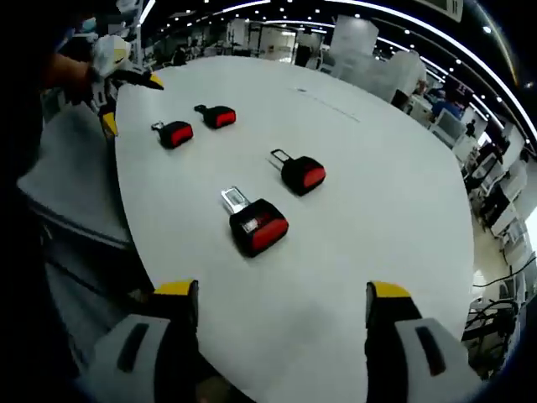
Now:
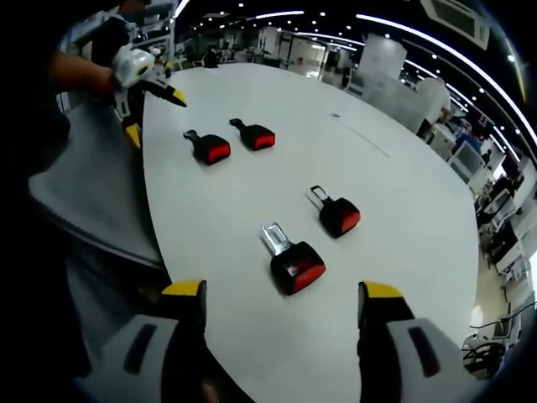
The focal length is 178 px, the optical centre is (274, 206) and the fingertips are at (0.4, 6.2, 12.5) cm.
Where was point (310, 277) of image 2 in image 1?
[271, 234]
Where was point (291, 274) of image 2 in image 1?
[247, 231]
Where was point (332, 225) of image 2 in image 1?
[294, 182]
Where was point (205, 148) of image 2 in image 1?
[168, 133]
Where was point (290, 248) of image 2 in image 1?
[248, 207]
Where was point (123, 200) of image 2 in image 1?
[97, 187]
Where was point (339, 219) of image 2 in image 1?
[300, 174]
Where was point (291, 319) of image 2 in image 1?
[256, 280]
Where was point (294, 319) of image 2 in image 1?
[260, 279]
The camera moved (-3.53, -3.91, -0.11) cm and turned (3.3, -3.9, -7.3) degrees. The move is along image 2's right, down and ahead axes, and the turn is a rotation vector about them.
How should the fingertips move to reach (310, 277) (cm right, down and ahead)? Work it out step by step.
Same point in image 1: (271, 234)
Lens distortion: too large to triangulate
Depth by eye ≈ 17.5 cm
Right of the camera ≈ 3.9 cm
Down from the camera ≈ 7.5 cm
From the fingertips = (right, down, depth) - fingertips = (3.9, 7.5, 17.5) - (0.4, 6.2, 12.5) = (3.5, 1.3, 5.0) cm
Would closing now pinch that exact spot? no
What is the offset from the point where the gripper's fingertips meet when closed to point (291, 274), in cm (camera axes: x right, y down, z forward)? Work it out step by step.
Same point in image 1: (247, 231)
Lens distortion: too large to triangulate
Depth by eye ≈ 17.1 cm
Right of the camera ≈ 1.8 cm
Down from the camera ≈ 6.9 cm
From the fingertips = (right, down, depth) - fingertips = (1.8, 6.9, 17.1) - (0.4, 6.2, 12.5) = (1.4, 0.7, 4.6) cm
Would closing now pinch that exact spot? no
